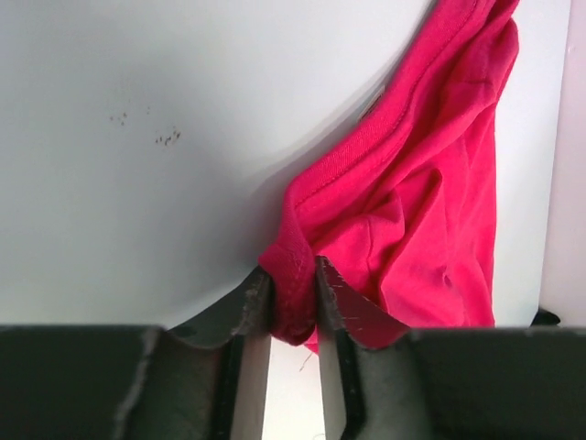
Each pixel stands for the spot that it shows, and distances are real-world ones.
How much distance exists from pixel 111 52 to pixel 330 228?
4.46 inches

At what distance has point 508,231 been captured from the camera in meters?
0.403

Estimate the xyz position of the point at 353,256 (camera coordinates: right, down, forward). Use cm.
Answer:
(2.9, 1.9, 18.0)

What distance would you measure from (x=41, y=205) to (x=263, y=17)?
0.090 meters

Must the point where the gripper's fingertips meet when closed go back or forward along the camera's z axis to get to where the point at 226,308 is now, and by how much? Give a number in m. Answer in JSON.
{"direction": "back", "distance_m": 0.059}

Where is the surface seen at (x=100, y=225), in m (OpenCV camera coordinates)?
(-0.057, 0.002, 0.103)

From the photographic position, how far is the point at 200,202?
0.124 m

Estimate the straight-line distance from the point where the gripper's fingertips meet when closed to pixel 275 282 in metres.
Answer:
0.021

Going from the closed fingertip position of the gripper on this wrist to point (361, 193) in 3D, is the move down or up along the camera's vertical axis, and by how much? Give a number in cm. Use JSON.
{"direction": "up", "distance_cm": 3.0}

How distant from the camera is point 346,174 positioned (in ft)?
0.544

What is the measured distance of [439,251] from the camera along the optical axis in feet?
0.802

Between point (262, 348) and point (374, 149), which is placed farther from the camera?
point (374, 149)

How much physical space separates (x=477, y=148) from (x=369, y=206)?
103mm

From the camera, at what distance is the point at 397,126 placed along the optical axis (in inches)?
7.08

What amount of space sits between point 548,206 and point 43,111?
1.937 feet

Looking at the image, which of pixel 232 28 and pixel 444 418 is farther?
pixel 232 28

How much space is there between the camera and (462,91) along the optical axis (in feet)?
0.630

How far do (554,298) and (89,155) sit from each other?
2.626ft

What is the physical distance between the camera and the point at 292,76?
137 mm

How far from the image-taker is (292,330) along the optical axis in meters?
0.130

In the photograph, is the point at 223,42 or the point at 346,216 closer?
the point at 223,42

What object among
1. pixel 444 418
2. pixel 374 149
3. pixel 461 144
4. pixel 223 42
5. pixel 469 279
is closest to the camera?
pixel 444 418

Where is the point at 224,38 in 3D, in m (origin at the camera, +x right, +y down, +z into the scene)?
(-0.023, -0.057, 0.114)

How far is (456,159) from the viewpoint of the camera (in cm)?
22.5

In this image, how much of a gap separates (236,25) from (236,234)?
72 mm

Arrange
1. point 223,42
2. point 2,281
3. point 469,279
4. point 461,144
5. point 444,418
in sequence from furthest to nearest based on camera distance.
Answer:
point 469,279 → point 461,144 → point 223,42 → point 2,281 → point 444,418

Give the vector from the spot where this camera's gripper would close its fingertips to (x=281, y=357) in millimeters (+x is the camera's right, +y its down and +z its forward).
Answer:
(-6, 51, 27)
